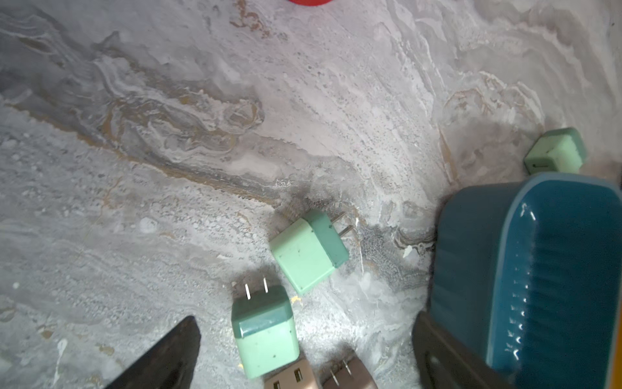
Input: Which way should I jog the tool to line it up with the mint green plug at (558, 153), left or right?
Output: right
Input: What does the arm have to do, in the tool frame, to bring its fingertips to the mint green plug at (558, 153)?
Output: right 25.4 cm, up 2.7 cm, forward 15.1 cm
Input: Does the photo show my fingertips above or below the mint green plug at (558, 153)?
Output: below
